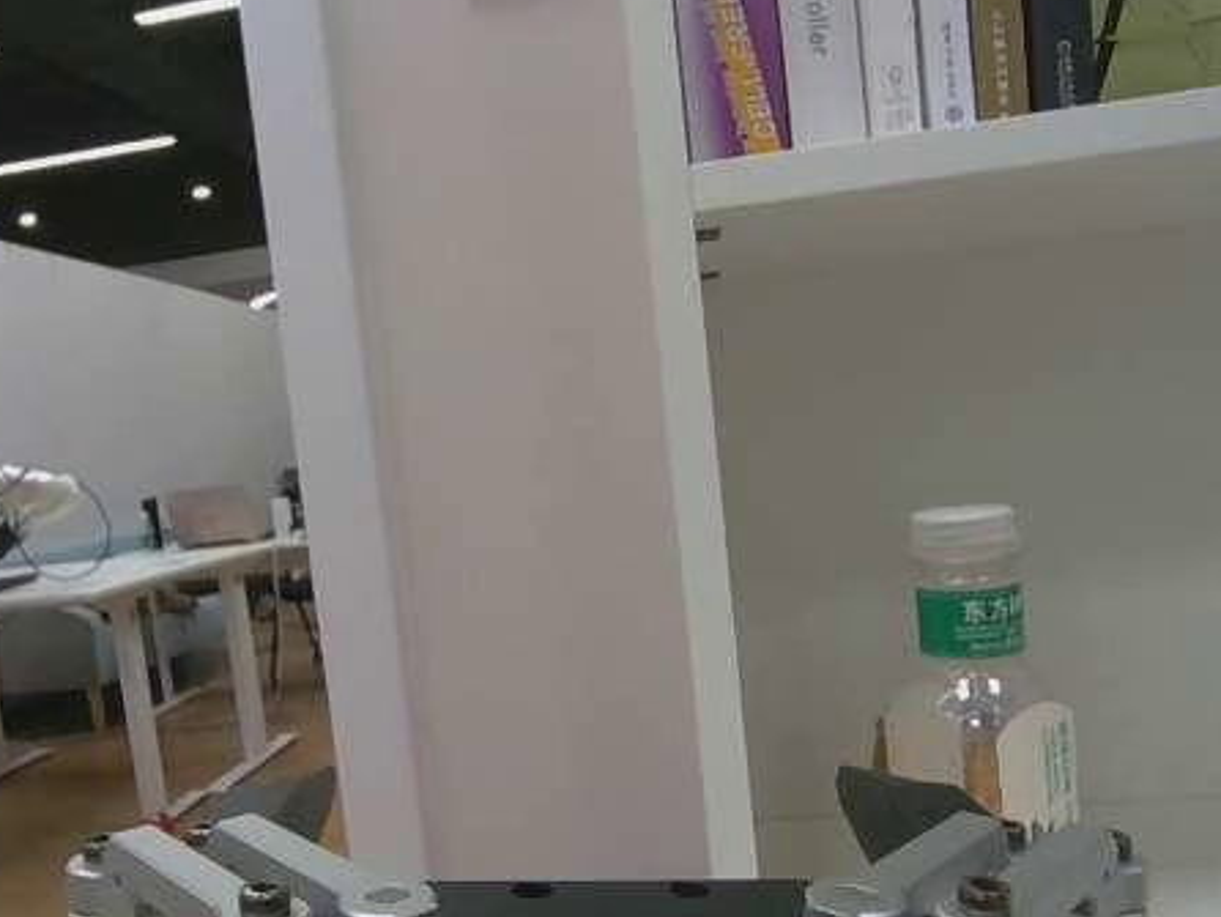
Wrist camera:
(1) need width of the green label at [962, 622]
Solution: The physical width of the green label at [962, 622] comes out to 1.0 in.
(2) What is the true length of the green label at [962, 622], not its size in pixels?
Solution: Taking its longest dimension, the green label at [962, 622] measures about 1.5 in.
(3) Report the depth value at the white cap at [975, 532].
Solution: The image puts the white cap at [975, 532] at a depth of 16.4 in.
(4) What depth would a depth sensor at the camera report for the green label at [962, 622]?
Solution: The green label at [962, 622] sits 16.5 in from the camera.
